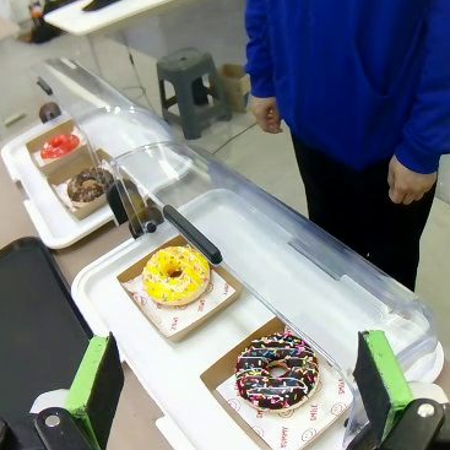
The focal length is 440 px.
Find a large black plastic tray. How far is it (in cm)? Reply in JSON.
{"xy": [11, 334], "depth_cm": 58.2}
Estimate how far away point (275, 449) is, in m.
0.419
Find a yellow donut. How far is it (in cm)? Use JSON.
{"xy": [177, 274], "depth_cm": 60.8}
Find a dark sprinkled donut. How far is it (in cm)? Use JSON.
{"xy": [281, 350], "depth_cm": 48.5}
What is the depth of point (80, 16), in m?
1.857
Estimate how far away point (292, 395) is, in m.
0.448
